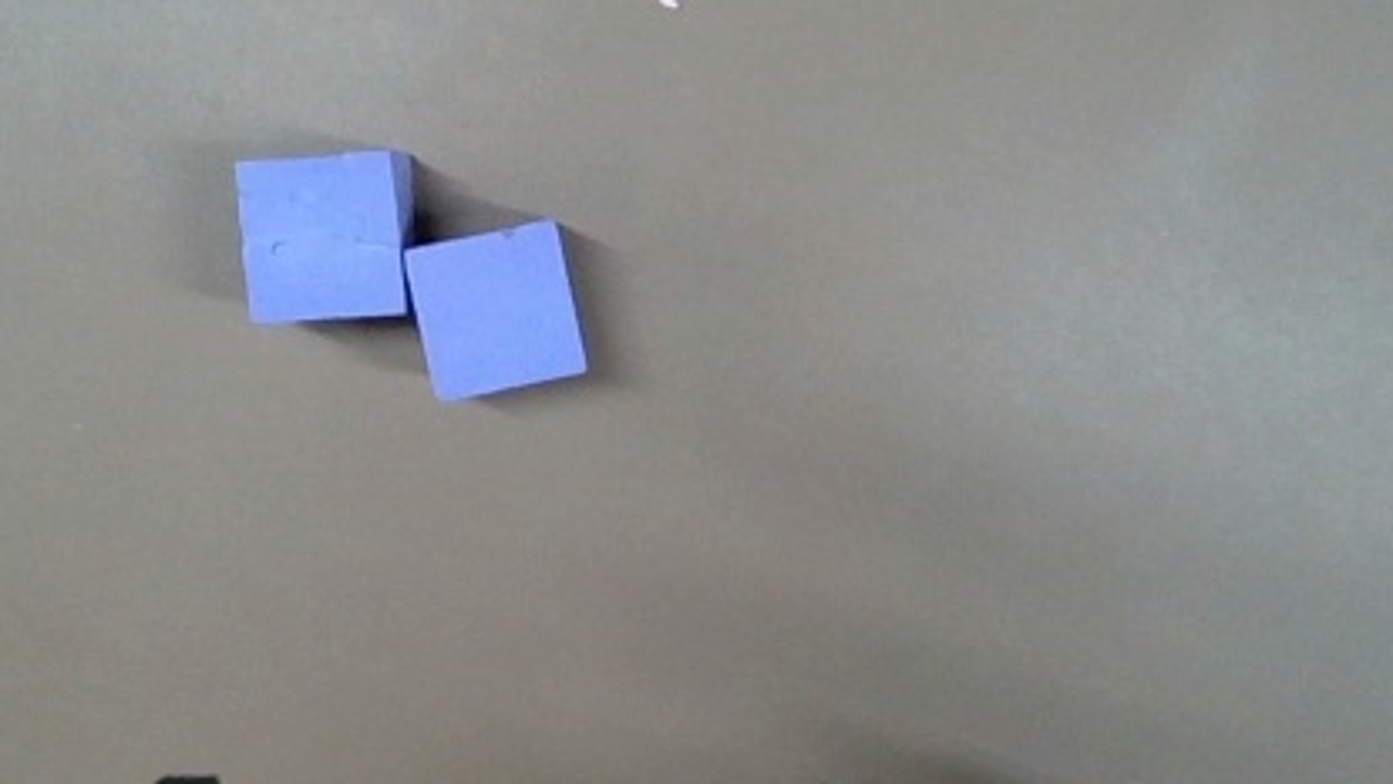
depth to the light blue block seen at <328, 220>:
48.7 cm.
the light blue block seen at <328, 220> breadth:
6.0 cm.
